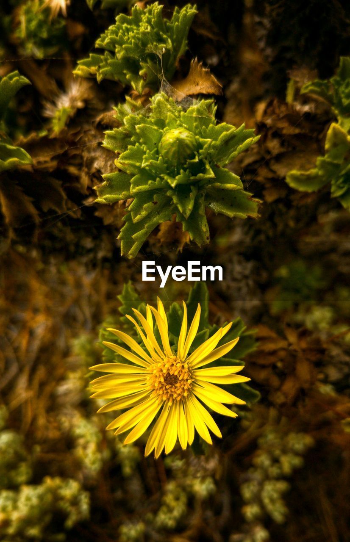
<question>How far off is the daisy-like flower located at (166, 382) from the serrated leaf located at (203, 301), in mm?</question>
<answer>29 millimetres</answer>
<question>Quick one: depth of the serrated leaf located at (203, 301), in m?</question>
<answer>0.151 metres</answer>
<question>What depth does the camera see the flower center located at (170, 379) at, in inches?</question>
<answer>5.4 inches</answer>
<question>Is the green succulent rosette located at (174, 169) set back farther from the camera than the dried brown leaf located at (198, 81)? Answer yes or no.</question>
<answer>no</answer>
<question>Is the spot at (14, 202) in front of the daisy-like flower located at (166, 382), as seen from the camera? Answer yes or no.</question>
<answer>no</answer>
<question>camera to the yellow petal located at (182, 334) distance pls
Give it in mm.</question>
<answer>134 millimetres</answer>
